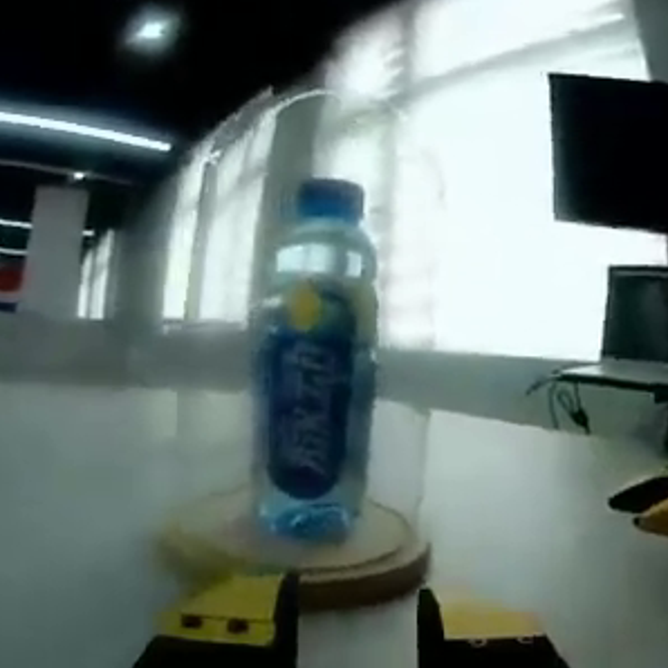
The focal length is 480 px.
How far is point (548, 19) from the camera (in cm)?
132.5
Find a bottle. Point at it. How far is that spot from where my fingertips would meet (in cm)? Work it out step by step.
Where the fingertips would meet: pixel (365, 561), depth ≈ 12.4 cm
Bottle: pixel (314, 319), depth ≈ 25.2 cm
Ahead = object depth - fingertip depth = 25.2 - 12.4 = 12.8 cm
Right of the fingertips ≈ -2.9 cm
Down from the fingertips ≈ -8.2 cm
Distance = sqrt(ahead^2 + right^2 + down^2) = sqrt(12.8^2 + (-2.9)^2 + (-8.2)^2) = 15.5 cm
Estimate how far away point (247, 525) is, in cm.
27.8
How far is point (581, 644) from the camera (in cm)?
18.5
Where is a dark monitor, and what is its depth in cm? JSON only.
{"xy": [648, 155], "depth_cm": 83.4}
